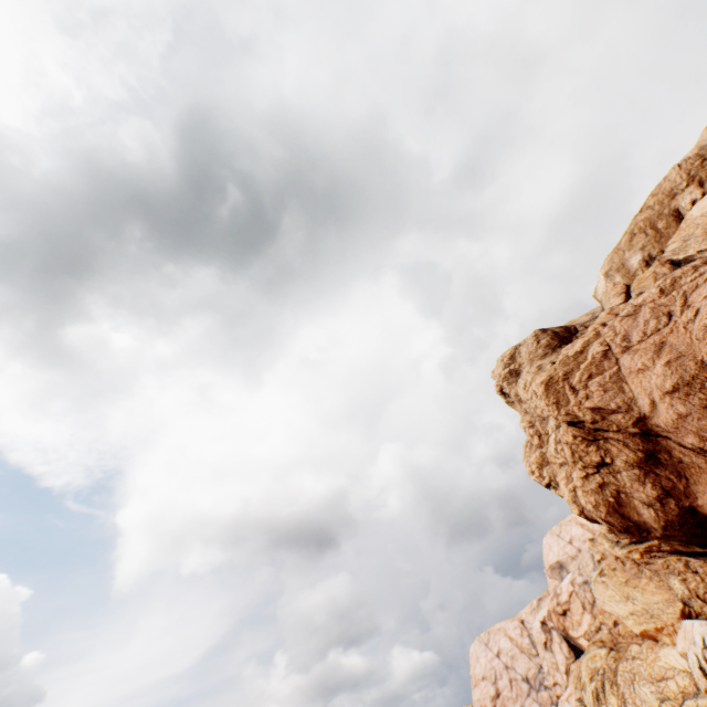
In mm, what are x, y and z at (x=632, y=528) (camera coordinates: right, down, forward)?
(16743, 10510, 21219)

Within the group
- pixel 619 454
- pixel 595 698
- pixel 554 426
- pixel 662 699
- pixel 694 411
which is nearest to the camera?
pixel 694 411

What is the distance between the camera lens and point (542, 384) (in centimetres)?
2428

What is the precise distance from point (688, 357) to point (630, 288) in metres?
14.5

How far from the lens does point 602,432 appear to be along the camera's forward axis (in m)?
21.6

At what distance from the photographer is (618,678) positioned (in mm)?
58125

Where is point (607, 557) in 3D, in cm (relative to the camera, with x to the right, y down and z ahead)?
(4480, 3602, 6247)

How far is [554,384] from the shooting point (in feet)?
78.1

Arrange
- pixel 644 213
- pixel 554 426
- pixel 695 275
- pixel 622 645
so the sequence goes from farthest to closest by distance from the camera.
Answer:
1. pixel 622 645
2. pixel 644 213
3. pixel 554 426
4. pixel 695 275

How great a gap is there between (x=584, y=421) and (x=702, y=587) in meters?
51.8

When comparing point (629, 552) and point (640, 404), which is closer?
point (640, 404)

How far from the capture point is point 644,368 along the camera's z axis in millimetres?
19312

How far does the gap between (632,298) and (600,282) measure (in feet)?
19.5

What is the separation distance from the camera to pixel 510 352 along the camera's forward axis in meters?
38.6

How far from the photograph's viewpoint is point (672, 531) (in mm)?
20094

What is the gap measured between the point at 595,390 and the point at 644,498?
6.46 metres

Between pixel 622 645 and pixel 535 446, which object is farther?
pixel 622 645

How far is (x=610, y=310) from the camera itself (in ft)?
91.7

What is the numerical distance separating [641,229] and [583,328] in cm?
951

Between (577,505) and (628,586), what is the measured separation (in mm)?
56584

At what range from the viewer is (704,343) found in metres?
17.2

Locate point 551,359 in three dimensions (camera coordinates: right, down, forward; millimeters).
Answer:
(19107, 585, 34062)

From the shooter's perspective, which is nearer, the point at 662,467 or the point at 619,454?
the point at 662,467
